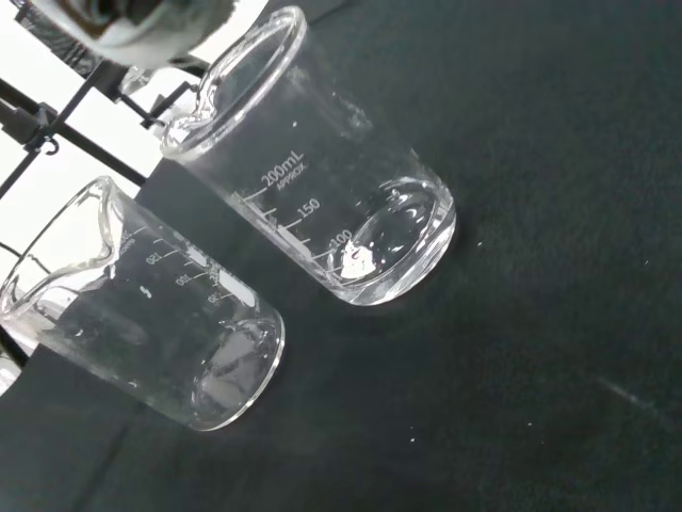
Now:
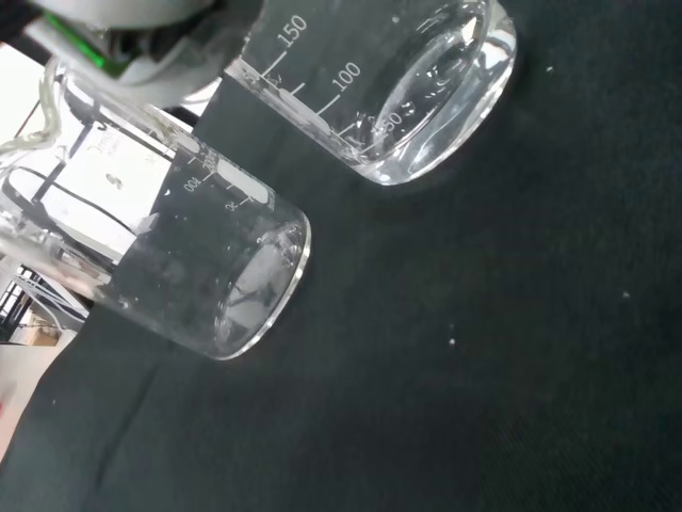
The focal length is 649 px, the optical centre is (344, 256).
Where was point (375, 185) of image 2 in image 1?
[340, 301]
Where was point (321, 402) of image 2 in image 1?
[303, 476]
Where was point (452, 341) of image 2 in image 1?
[412, 440]
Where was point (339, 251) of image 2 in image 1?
[311, 351]
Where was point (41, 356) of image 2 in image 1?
out of view
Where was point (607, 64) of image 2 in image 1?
[520, 253]
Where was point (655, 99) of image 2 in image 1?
[550, 289]
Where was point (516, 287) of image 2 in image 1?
[458, 406]
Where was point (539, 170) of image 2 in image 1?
[473, 320]
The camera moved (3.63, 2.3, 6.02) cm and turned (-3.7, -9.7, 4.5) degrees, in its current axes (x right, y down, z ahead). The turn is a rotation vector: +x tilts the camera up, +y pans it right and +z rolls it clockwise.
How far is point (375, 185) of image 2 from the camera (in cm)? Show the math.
Same point in image 1: (340, 301)
Lens distortion: small
With the camera's turn undone = (340, 301) rotated by (3.7, 9.7, -4.5) degrees = (453, 255)
Disparity in x = 453 − 375 = 78 px
Pixels from centre = 453 − 344 = 109 px
Depth = (focal length × move right − pixels from centre × move ahead) / disparity = (649 × 3.63 − 109 × 6.02) / 78 = (2355.87 − 656.18) / 78 = 1699.69 / 78 = 21.8 cm
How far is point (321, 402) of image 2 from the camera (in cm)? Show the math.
Same point in image 1: (303, 476)
Lens distortion: small
With the camera's turn undone = (303, 476) rotated by (3.7, 9.7, -4.5) degrees = (428, 429)
Disparity in x = 428 − 321 = 107 px
Pixels from centre = 428 − 344 = 84 px
Depth = (focal length × move right − pixels from centre × move ahead) / disparity = (649 × 3.63 − 84 × 6.02) / 107 = (2355.87 − 505.68) / 107 = 1850.19 / 107 = 17.3 cm
